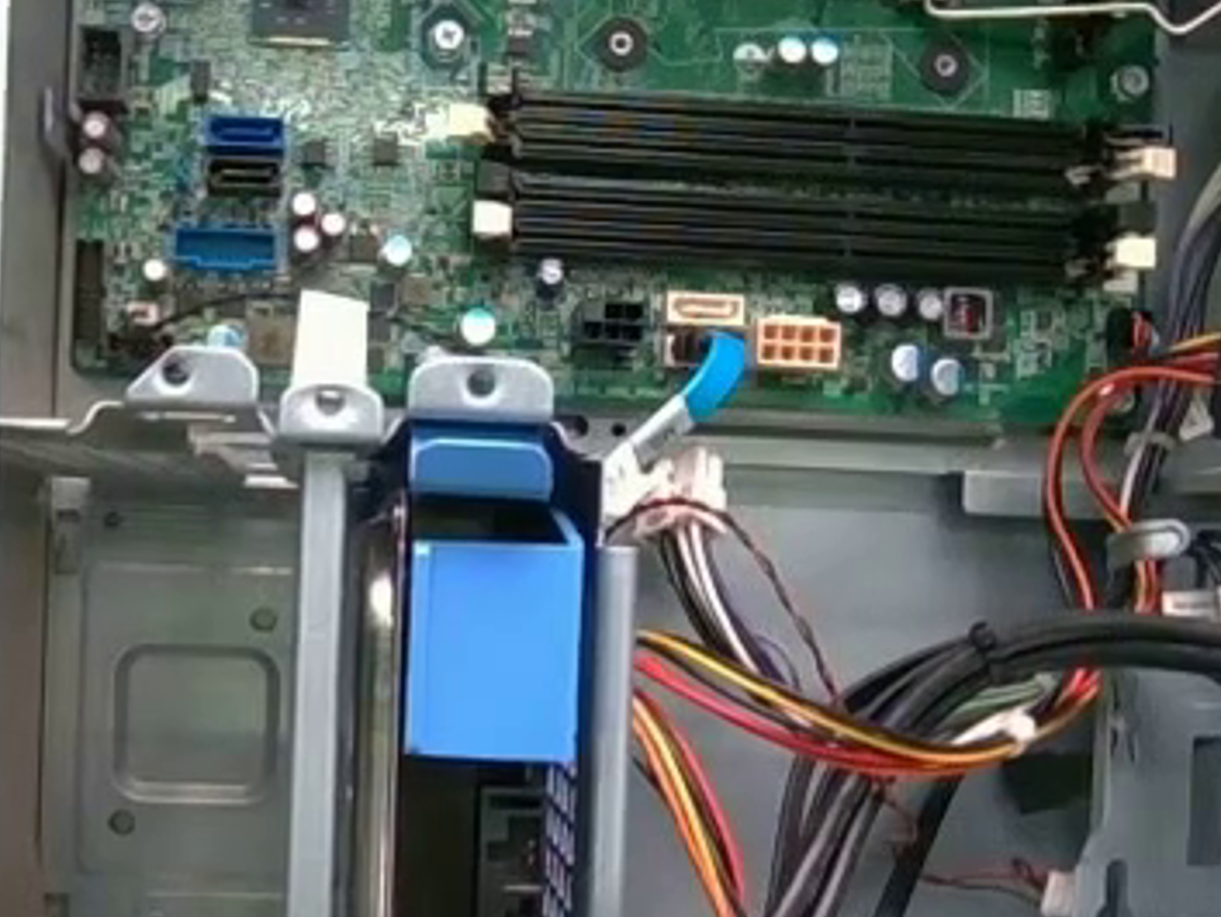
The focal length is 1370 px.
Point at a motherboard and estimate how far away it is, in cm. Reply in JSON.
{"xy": [506, 22], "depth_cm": 31.3}
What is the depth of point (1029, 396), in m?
0.321
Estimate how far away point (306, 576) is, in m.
0.172
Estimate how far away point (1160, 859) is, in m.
0.279
